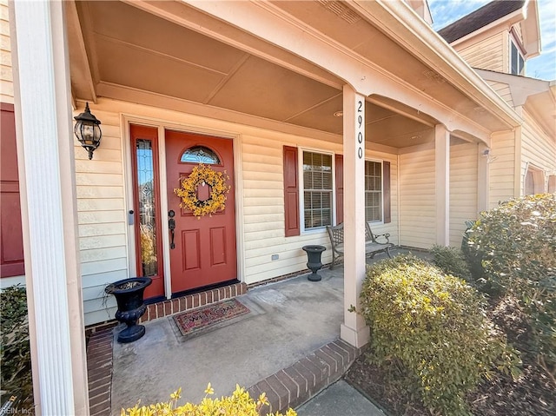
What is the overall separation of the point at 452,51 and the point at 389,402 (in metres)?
3.40

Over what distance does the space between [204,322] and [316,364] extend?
1340 millimetres

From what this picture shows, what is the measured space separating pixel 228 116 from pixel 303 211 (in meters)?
2.07

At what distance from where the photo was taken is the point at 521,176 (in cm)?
454

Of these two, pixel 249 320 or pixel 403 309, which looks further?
pixel 249 320

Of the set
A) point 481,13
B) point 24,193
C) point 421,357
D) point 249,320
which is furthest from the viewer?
point 481,13

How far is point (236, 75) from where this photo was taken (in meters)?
2.23

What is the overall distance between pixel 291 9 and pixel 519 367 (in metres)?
3.53

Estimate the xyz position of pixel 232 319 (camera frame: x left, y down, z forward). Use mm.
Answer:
(534, 1302, 2627)

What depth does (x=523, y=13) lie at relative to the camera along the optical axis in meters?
4.76

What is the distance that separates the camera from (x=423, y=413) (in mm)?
1646

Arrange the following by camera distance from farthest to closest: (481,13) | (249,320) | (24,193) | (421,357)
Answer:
(481,13), (249,320), (421,357), (24,193)

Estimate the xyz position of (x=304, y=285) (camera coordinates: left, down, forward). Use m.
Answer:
(-0.43, 1.25, 3.62)

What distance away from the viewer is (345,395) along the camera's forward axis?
1.81 metres

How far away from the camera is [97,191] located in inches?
93.6

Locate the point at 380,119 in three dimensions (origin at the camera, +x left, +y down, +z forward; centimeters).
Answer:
(-167, -144, 364)

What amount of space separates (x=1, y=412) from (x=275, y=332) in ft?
6.12

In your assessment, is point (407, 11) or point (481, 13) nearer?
point (407, 11)

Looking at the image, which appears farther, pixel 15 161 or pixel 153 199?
pixel 153 199

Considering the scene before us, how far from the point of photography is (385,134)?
4.55 m

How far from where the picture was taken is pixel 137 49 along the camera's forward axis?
1.81m

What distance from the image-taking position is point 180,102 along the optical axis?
9.08 ft

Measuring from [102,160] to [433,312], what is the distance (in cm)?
338
